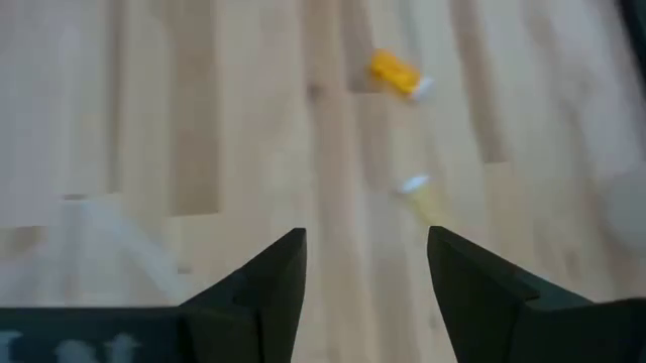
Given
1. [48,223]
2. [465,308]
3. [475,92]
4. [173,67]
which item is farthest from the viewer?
[475,92]

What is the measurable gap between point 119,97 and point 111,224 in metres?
0.122

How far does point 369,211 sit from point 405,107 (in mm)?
119

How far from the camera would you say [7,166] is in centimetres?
28.7

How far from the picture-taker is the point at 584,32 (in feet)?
1.311

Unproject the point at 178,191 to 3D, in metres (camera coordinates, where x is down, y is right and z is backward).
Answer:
(0.007, -0.139, -0.301)

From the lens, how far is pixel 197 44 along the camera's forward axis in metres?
0.335

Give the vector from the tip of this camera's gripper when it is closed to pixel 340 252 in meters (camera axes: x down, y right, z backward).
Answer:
(0.046, 0.001, -0.199)

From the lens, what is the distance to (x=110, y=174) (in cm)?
29.7

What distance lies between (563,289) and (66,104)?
39.2cm

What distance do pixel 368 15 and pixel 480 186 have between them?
8.82 inches

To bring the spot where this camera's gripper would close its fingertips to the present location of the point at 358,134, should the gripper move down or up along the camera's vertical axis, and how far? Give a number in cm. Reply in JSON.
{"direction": "up", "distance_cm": 6.8}

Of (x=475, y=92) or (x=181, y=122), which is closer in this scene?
(x=181, y=122)

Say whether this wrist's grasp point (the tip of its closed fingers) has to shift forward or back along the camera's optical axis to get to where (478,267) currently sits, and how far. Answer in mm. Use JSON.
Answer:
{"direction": "back", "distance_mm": 35}

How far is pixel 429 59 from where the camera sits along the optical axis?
0.365m

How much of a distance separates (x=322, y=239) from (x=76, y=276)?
0.698ft

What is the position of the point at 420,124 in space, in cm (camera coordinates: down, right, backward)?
(-6.2, 9.7, -34.7)

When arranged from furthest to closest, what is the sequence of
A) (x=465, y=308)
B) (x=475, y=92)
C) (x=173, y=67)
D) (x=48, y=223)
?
(x=475, y=92) → (x=173, y=67) → (x=48, y=223) → (x=465, y=308)

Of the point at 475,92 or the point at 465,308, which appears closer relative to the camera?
the point at 465,308

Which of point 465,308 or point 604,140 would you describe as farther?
point 604,140

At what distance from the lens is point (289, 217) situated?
1.014 ft

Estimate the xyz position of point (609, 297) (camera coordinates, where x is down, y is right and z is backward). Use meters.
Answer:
(0.117, 0.285, -0.331)

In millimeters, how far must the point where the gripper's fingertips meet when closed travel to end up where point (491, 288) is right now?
48

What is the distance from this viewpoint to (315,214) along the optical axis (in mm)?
313

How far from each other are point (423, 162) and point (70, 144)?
13.27 inches

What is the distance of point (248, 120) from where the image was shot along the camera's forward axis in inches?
12.77

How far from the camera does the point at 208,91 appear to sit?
32.6 cm
